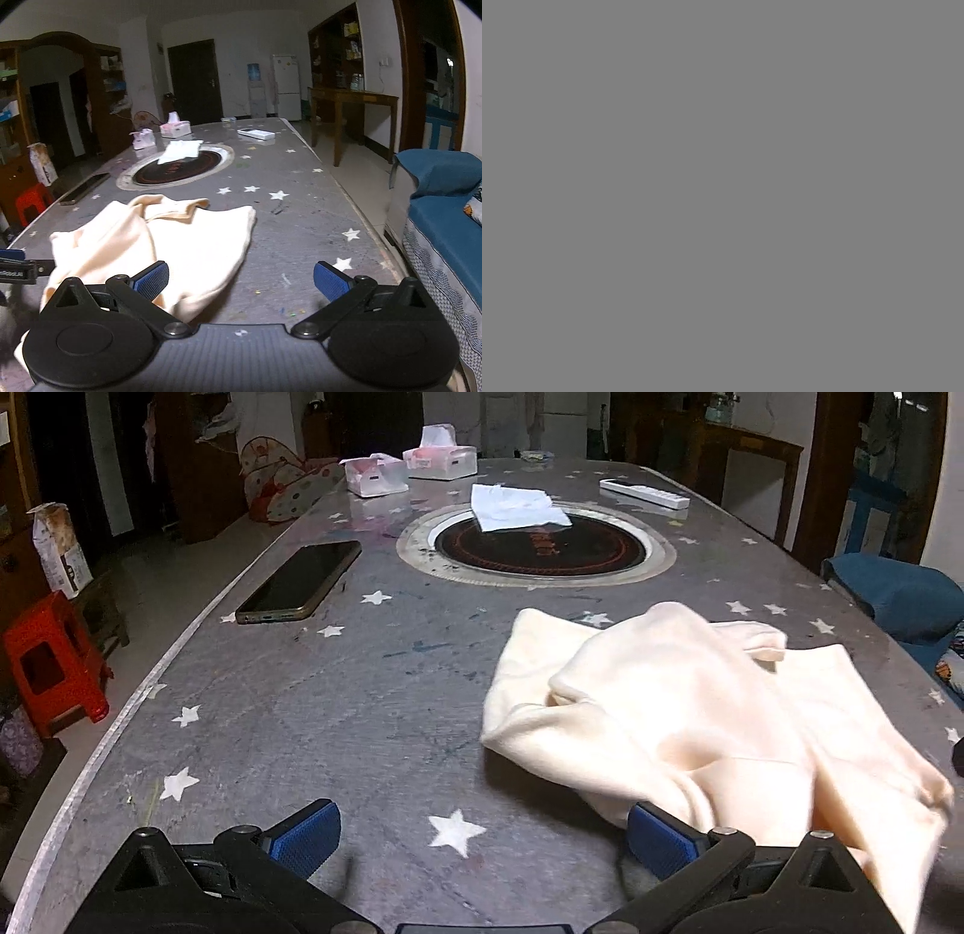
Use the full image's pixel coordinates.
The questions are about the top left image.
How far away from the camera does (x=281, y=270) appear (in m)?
0.22

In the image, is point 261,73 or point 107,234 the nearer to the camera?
point 107,234

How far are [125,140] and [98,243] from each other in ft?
13.50

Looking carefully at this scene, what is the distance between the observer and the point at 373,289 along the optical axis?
0.08m

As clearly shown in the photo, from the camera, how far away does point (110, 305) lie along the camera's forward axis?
7.7cm

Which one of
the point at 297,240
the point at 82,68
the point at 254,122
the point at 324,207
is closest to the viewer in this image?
the point at 297,240

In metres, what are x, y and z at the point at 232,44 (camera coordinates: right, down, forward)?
(-0.175, -3.463, 3.794)

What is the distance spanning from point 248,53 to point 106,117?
308.9 centimetres

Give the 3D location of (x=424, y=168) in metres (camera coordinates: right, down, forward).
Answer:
(0.847, -0.190, 0.766)

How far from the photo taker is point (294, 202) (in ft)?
1.07

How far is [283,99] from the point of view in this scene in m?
4.05

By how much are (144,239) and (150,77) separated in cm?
433.7

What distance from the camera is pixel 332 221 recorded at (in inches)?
10.92

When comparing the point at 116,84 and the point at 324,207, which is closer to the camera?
the point at 324,207

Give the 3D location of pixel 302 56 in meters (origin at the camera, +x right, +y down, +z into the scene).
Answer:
(1.310, -3.240, 3.869)

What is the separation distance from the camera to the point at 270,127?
81.4 centimetres

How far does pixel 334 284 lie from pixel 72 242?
0.30m

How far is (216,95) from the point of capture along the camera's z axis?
438.4 centimetres

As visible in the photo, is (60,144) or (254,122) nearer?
(254,122)

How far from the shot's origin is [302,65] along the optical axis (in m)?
3.96

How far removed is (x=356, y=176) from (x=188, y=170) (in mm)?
1891

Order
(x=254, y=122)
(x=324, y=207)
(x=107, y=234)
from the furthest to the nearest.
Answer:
(x=254, y=122) > (x=324, y=207) > (x=107, y=234)

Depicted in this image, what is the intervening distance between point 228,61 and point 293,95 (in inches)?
62.00
